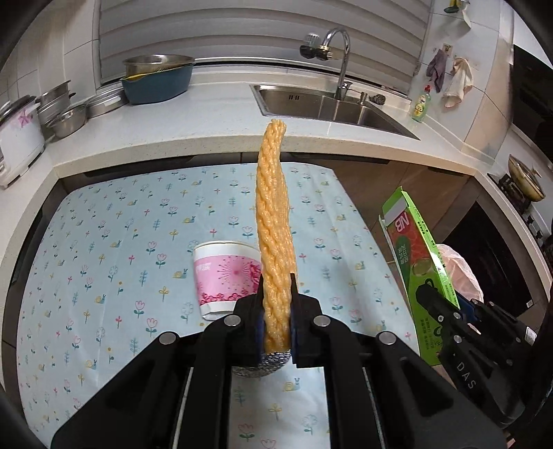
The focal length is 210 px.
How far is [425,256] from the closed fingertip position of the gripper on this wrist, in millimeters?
126

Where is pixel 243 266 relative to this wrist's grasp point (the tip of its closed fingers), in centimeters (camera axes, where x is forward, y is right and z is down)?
(10.7, -3.9, 1.4)

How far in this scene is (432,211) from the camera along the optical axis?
2.661 feet

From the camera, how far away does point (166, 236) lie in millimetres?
294

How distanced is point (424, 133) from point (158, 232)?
101.7 cm

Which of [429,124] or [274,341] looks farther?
[429,124]

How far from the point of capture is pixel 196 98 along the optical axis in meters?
0.56

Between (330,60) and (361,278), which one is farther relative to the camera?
(330,60)

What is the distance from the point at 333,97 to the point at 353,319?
89.3cm

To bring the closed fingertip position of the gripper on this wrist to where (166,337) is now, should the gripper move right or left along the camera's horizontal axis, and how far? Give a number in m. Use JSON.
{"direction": "left", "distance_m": 0.040}

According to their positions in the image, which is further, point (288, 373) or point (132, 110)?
point (132, 110)

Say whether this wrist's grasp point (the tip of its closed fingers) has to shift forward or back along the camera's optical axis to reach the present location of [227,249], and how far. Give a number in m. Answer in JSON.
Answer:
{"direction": "forward", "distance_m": 0.112}

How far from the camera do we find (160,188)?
365 mm

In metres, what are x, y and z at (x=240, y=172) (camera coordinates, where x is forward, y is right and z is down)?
(0.419, -0.074, -0.105)

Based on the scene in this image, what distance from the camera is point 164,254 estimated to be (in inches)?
10.75

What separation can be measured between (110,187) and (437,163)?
3.064ft

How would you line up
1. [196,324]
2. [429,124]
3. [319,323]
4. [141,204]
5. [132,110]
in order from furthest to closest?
[429,124] > [132,110] > [141,204] > [196,324] > [319,323]

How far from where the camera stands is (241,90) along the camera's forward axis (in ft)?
2.15

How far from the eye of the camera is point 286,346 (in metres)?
0.08

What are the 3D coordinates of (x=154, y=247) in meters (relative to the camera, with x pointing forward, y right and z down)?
(0.278, -0.183, 0.035)

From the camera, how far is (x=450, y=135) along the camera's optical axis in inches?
28.77

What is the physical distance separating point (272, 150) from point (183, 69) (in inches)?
26.87

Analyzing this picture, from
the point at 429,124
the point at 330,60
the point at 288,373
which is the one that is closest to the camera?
the point at 288,373

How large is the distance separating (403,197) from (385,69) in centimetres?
114.8

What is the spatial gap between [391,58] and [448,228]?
37.93 inches

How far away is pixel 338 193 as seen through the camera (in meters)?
0.41

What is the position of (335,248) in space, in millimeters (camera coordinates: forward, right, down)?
(314, 88, 36)
